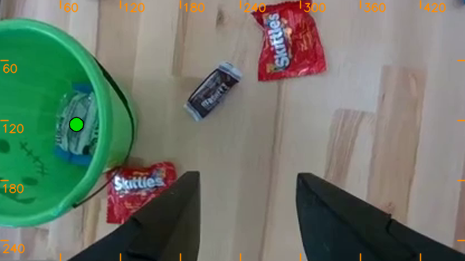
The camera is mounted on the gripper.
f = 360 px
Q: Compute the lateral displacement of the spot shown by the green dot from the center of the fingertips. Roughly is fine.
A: 164 mm left.
